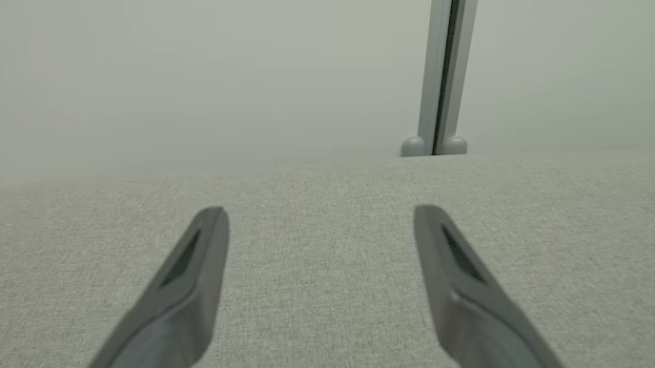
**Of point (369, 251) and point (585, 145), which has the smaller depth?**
point (369, 251)

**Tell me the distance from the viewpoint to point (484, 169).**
42.9 cm

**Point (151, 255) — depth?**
31.9 cm

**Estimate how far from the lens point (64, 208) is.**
39.3 cm

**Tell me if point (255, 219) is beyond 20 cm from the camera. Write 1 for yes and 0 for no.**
1

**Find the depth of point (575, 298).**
27.1 cm

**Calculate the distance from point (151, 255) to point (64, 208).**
12.8 cm

